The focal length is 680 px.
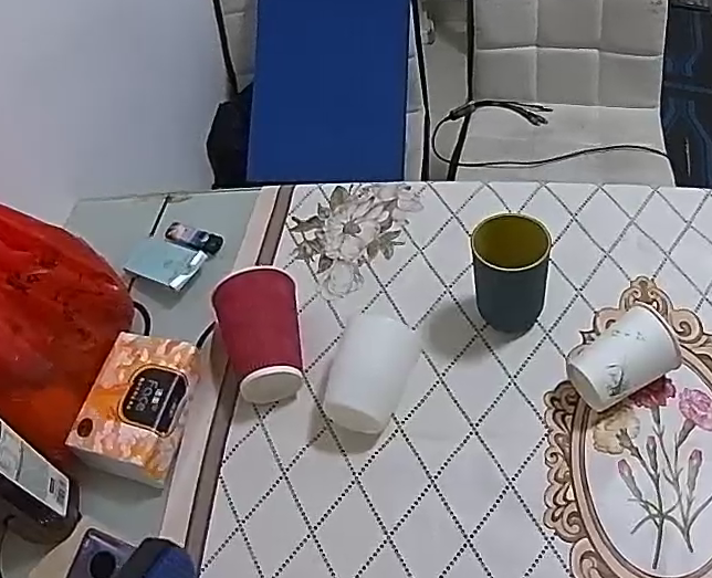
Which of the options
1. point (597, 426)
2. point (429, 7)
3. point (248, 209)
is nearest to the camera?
point (597, 426)

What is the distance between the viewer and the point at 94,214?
0.893 metres

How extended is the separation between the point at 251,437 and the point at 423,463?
167 millimetres

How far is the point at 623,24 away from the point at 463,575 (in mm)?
1104

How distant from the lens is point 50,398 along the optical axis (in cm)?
61.8

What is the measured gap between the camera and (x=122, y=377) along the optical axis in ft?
2.087

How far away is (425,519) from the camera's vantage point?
550 mm

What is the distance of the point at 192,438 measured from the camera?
25.15 inches

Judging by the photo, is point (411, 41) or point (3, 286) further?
point (411, 41)

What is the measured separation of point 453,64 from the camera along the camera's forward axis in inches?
85.42

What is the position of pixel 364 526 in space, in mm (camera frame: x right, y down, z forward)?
(3, 202, 556)

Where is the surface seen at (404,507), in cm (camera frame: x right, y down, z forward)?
(3.8, 18.7, 56.0)

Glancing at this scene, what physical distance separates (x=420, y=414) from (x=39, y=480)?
1.185 feet

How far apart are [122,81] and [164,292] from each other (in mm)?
432

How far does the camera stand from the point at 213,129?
1.341 metres

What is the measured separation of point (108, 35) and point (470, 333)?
0.722m

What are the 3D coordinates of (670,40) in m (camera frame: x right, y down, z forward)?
(0.928, -0.785, 1.823)

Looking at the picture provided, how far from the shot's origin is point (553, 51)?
4.168 ft

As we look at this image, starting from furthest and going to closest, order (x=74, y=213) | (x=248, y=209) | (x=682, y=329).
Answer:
(x=74, y=213) > (x=248, y=209) > (x=682, y=329)

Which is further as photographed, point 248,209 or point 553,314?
point 248,209

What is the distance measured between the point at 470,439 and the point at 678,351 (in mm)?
203

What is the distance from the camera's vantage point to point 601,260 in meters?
0.690

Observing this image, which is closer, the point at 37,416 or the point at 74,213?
the point at 37,416
